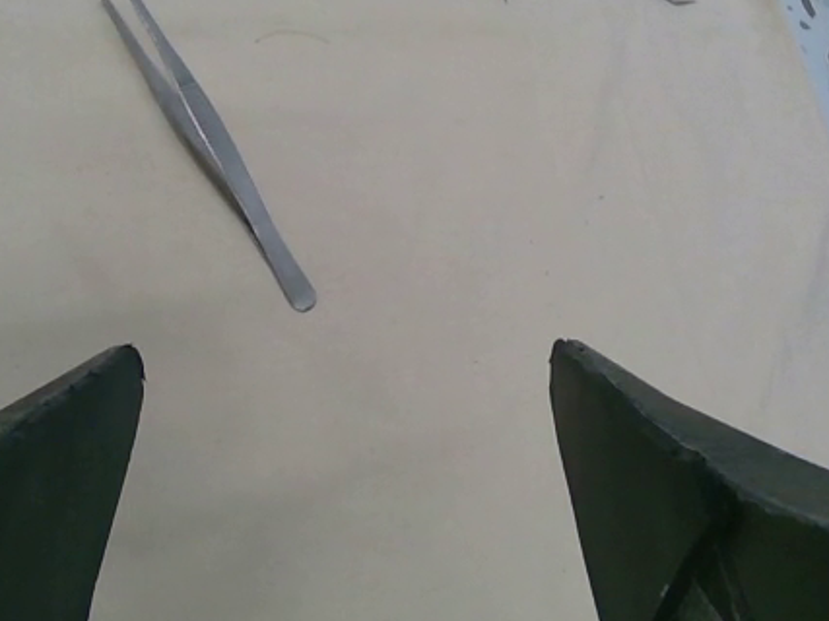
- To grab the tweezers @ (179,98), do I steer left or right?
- Pretty sure it's left.
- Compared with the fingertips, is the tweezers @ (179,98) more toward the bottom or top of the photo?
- The tweezers @ (179,98) is closer to the top edge than the fingertips.
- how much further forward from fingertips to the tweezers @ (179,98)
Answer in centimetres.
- 14.0 cm forward.
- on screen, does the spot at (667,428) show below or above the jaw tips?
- The spot at (667,428) appears below the jaw tips in the picture.
